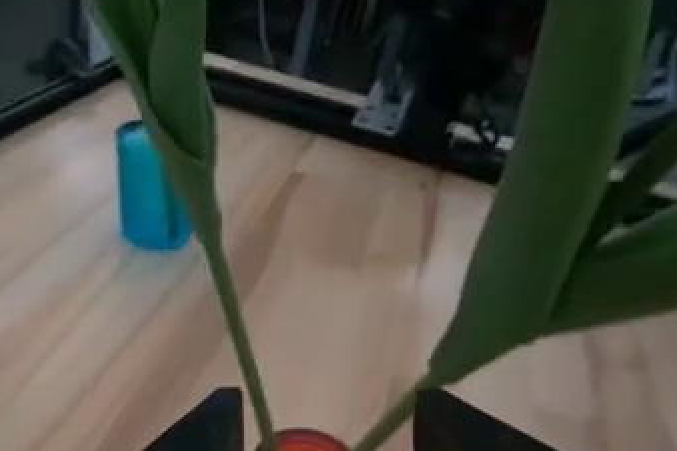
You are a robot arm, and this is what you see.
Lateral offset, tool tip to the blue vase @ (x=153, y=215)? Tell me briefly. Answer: For the blue vase @ (x=153, y=215): 3.9 inches to the left.
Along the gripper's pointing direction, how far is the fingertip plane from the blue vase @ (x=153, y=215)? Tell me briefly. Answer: 14.6 inches.
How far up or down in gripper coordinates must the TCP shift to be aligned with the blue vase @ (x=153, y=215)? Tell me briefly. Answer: It's 1.7 inches down.
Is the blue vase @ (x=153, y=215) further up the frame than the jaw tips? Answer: Yes.
